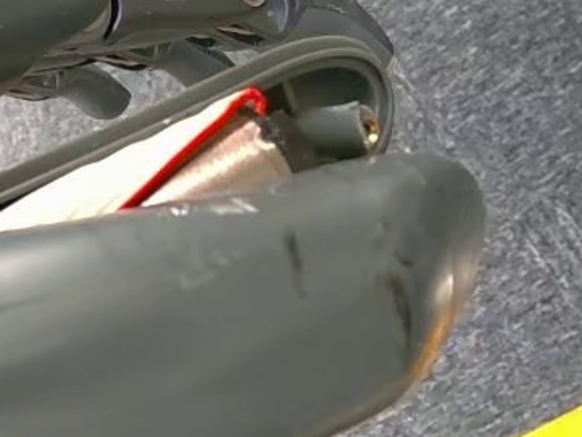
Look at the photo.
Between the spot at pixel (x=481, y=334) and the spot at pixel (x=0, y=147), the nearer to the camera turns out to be the spot at pixel (x=481, y=334).
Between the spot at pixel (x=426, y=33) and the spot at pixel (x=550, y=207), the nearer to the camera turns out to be the spot at pixel (x=550, y=207).
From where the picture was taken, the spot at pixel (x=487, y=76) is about 705 mm away.
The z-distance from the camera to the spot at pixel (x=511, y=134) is 675 mm.
